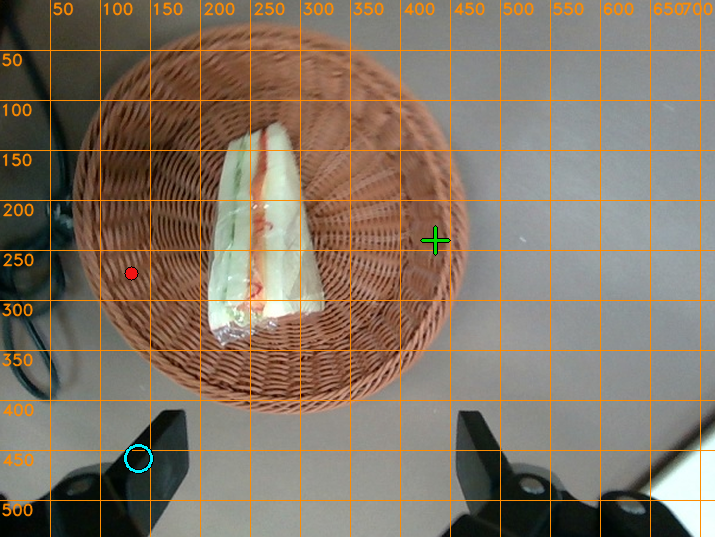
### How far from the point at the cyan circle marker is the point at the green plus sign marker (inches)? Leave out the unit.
10.1

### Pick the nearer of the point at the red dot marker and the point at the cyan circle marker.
point at the cyan circle marker

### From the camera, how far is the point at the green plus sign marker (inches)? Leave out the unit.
13.3

